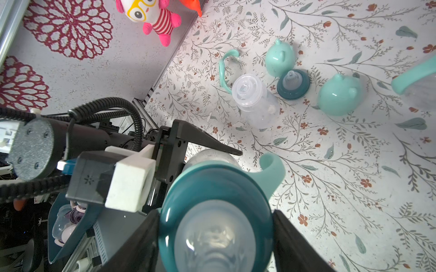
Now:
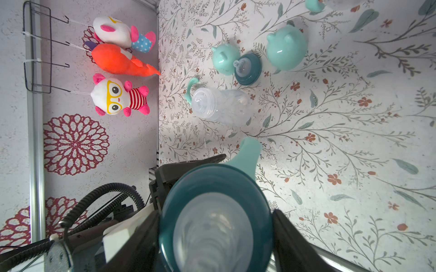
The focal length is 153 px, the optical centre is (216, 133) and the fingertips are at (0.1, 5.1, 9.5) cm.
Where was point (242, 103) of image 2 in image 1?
[269, 111]
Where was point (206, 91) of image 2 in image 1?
[258, 83]
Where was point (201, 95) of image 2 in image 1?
[251, 82]
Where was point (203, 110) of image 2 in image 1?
[243, 98]
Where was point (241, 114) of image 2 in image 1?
[260, 118]
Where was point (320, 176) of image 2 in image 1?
[294, 211]
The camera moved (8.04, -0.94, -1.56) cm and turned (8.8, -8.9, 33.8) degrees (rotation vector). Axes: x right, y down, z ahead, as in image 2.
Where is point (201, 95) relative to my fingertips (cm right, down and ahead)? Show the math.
Same point in image 1: (251, 82)
Lens distortion: small
Without the rotation = (251, 82) rotated by (-8.8, 8.9, -33.8) degrees = (246, 87)
Shift in x = 246 - 201 = 45 px
Pixels from centre = 246 - 216 = 30 px
Depth = (focal length · move right - pixels from centre · move ahead) / shift = (153 · 8.04 - 30 · (-1.56)) / 45 = (1230.12 - (-46.8)) / 45 = 1276.92 / 45 = 28.4 cm
Right of the camera ≈ -2.8 cm
Down from the camera ≈ -6.6 cm
From the fingertips = (right, down, depth) - fingertips = (-2.8, -6.6, 28.4) - (0.1, 5.1, 9.5) = (-2.9, -11.7, 18.9) cm
Between the fingers? no
